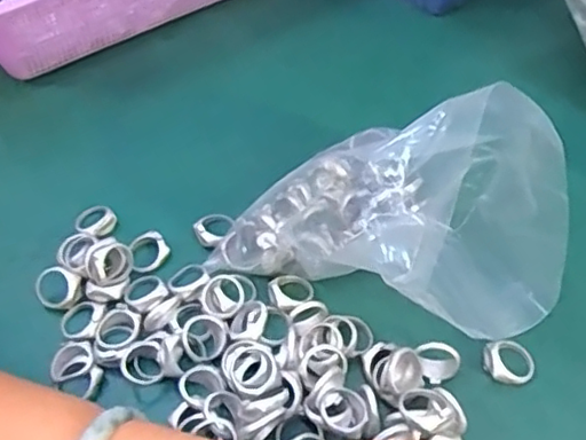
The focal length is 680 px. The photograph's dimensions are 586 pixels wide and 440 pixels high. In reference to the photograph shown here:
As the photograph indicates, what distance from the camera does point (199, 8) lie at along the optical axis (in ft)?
1.743

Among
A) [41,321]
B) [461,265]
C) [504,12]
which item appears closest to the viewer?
[461,265]

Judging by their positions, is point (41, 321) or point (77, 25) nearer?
point (41, 321)

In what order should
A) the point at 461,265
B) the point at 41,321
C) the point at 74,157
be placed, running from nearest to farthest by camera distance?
the point at 461,265
the point at 41,321
the point at 74,157

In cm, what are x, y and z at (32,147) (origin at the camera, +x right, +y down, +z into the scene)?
(-17.5, -5.0, 45.5)

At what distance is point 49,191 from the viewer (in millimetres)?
433

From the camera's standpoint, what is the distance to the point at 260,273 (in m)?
0.374

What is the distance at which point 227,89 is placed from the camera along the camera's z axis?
478mm

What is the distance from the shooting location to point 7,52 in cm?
45.1

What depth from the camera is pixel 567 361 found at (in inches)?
13.39

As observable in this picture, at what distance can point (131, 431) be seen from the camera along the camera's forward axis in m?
0.265

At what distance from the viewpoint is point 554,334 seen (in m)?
0.346

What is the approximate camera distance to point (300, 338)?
1.134ft

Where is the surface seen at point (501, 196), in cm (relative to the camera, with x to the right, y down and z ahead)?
(10.2, -1.2, 33.1)

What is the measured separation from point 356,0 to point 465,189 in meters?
0.269

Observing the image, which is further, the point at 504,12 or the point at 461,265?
the point at 504,12

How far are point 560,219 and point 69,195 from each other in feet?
0.960

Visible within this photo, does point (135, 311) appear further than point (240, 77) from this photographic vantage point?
No

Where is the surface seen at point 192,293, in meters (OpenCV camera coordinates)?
(-0.053, 0.038, 0.364)

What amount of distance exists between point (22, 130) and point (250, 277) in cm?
20.8

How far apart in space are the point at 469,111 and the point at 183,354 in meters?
0.186

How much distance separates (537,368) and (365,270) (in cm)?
9.7
